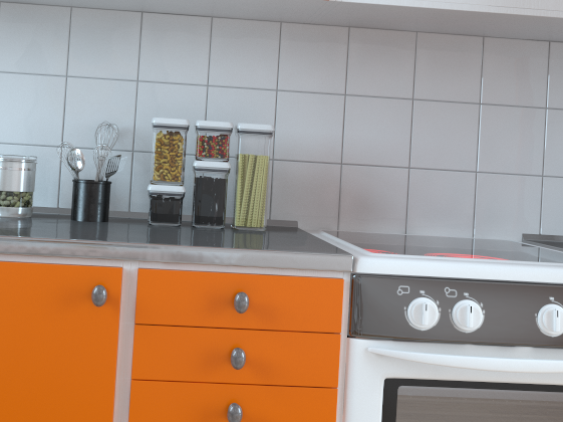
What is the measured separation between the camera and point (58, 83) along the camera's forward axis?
229cm

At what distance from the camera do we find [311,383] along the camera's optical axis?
1748mm

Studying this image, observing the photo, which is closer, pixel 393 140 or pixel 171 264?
pixel 171 264

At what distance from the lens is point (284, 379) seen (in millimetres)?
1740

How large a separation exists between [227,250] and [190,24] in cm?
86

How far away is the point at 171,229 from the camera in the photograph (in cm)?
205

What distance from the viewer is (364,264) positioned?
175 cm

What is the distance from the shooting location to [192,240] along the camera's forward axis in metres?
1.81

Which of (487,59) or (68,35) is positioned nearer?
(68,35)

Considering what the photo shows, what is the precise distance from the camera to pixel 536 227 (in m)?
2.50

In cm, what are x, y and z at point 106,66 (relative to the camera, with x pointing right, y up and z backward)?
(-46, 38, -231)

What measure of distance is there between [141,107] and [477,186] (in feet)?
3.08

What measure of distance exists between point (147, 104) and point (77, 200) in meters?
0.36

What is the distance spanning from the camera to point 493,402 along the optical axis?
181 cm

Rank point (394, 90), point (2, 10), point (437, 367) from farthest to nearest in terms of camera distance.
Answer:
point (394, 90) → point (2, 10) → point (437, 367)

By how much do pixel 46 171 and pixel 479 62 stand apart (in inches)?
47.5

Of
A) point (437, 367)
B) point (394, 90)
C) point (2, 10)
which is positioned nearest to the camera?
point (437, 367)

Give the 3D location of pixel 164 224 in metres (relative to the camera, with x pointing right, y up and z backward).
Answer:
(-0.28, -0.03, -2.15)

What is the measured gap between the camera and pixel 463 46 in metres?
2.44

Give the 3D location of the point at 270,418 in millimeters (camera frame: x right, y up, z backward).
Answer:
(-22, -394, -1740)

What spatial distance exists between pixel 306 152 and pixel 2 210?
0.81 meters

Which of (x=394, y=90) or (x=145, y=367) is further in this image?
(x=394, y=90)

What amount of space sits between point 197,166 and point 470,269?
0.72 meters
